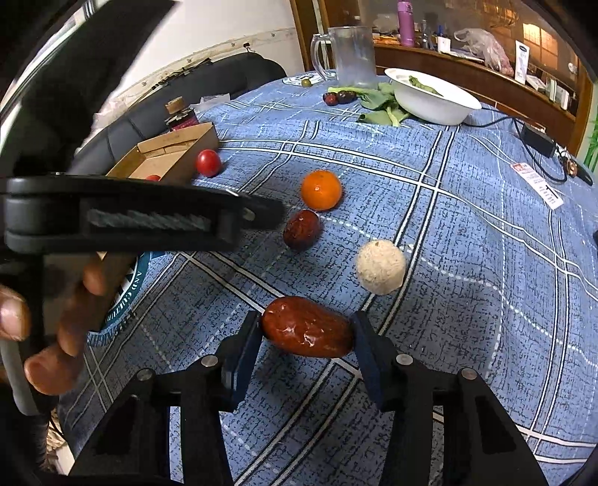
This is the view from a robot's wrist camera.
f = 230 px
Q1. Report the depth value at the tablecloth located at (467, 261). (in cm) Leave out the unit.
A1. 13.2

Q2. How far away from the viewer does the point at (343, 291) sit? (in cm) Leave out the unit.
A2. 14.0

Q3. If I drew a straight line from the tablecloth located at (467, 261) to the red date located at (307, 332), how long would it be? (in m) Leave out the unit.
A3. 0.120

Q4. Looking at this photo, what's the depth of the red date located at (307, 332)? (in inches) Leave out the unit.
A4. 4.0

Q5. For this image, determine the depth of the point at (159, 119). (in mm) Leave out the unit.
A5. 832

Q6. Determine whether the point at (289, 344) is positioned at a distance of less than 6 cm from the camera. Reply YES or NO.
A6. NO

